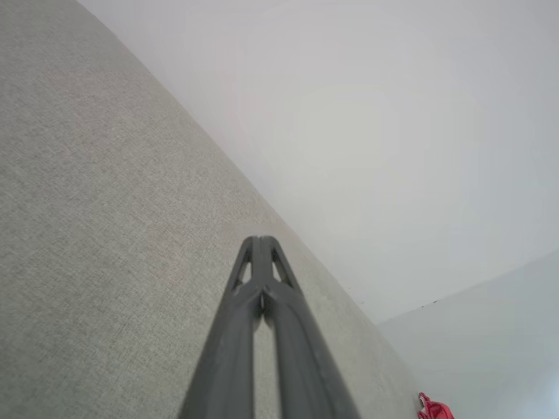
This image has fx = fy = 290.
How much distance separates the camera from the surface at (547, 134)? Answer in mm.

It's roughly 534 mm from the lens.

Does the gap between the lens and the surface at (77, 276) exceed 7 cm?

Yep

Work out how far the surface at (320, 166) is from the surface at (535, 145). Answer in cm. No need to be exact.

About 41 cm apart.

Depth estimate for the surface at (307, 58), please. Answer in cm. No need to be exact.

Estimated at 48 cm.

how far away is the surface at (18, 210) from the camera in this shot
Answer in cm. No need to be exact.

About 15 cm from the camera.

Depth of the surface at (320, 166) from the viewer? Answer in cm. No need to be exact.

The surface at (320, 166) sits about 59 cm away.

